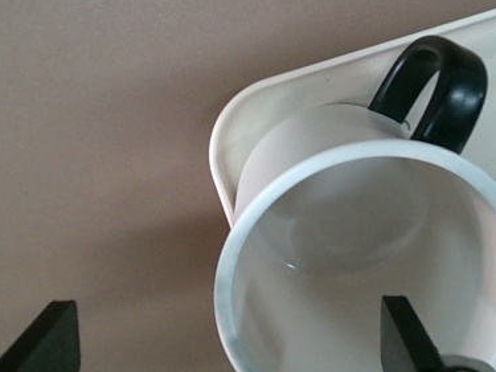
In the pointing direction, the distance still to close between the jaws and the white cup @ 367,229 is 7 cm.
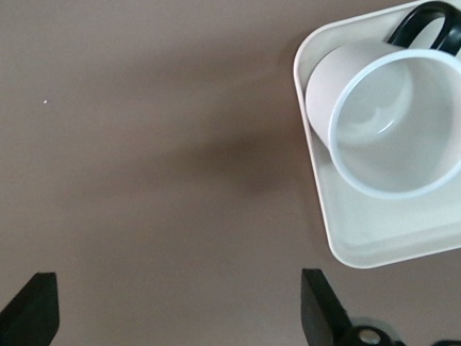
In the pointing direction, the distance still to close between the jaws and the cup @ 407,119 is 17 cm.
